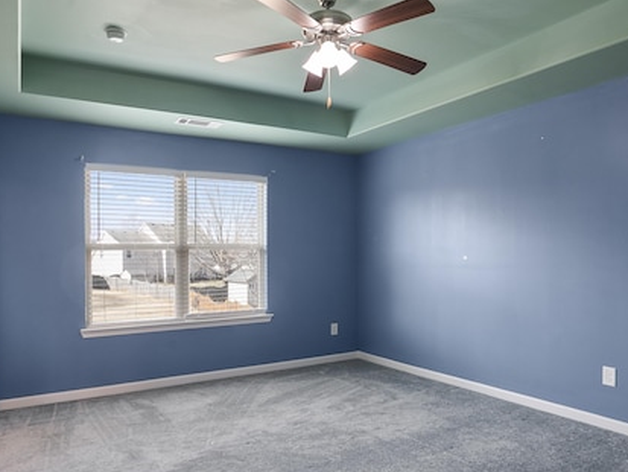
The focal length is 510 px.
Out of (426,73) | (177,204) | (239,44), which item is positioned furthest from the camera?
(177,204)

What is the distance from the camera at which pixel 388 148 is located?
5.51m

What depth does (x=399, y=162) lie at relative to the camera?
17.6ft

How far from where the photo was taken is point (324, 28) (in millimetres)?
2707

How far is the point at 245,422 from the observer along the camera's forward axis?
3663mm

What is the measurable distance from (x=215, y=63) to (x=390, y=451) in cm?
293

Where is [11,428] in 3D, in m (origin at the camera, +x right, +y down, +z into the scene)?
(-2.15, 1.37, 3.52)

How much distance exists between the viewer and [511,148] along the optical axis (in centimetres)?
427

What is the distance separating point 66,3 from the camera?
2830 millimetres

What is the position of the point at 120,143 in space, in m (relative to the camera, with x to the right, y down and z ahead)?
(-1.72, -0.82, 4.53)

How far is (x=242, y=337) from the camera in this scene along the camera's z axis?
511 centimetres

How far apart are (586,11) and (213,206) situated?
341 centimetres

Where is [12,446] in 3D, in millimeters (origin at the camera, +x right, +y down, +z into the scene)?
(-1932, 1351, 3174)

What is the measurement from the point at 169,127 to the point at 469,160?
105 inches

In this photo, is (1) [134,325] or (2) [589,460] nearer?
(2) [589,460]

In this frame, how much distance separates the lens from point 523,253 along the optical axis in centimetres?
417

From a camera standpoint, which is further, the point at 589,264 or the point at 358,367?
the point at 358,367

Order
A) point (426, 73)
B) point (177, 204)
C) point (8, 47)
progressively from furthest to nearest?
point (177, 204) → point (426, 73) → point (8, 47)

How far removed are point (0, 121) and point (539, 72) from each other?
4012 millimetres

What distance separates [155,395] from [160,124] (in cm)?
235

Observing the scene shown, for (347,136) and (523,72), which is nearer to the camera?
(523,72)

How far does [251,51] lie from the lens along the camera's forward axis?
2.80 meters

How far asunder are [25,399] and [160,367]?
1.11 meters
